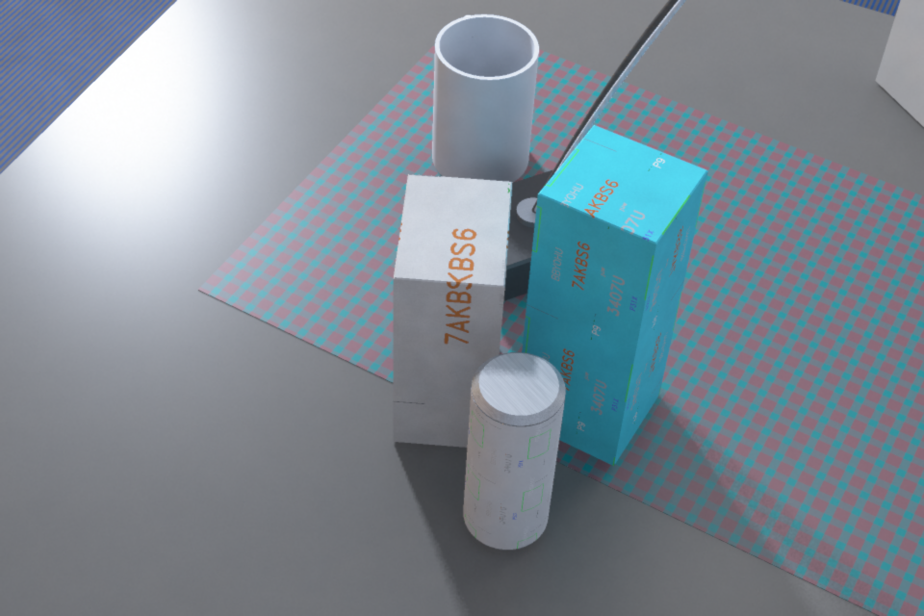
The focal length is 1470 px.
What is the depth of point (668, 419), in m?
0.98
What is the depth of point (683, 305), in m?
1.05
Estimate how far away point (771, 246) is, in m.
1.09
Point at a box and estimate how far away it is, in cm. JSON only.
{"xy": [610, 282], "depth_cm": 83.6}
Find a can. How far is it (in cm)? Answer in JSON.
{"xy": [512, 449], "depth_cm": 82.3}
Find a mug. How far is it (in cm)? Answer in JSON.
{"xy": [483, 107], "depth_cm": 105.8}
